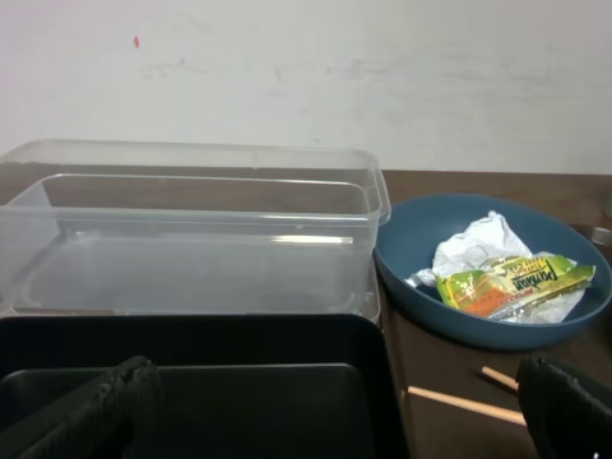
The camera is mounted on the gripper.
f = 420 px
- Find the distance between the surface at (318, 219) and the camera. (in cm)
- 28.6 centimetres
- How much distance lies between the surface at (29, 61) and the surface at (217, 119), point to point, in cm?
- 23.9 centimetres
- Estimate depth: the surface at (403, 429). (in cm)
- 22.2 centimetres
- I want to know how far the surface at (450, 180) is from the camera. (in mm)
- 594 millimetres
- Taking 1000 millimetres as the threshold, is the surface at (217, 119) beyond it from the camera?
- no
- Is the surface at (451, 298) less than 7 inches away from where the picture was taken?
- no
